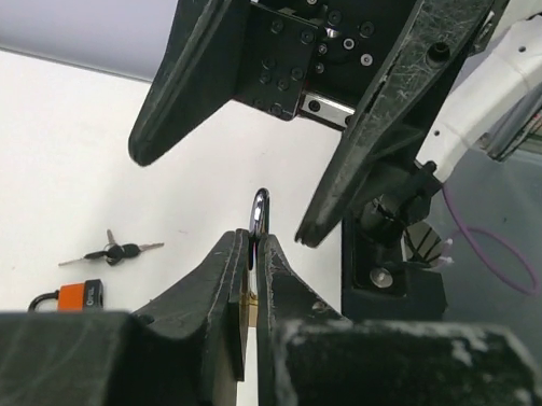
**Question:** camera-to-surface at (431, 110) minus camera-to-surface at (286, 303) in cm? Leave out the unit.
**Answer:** 7.7

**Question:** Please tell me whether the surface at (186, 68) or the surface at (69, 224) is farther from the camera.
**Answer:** surface at (69, 224)

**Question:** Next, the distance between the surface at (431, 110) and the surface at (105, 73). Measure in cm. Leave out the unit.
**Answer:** 70.0

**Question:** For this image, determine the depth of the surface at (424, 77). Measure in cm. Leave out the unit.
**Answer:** 14.4

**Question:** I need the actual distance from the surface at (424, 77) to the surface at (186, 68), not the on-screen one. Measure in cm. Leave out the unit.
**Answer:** 8.6

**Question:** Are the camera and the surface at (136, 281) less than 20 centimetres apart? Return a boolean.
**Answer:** False

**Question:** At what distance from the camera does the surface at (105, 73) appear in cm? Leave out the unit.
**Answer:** 73.3

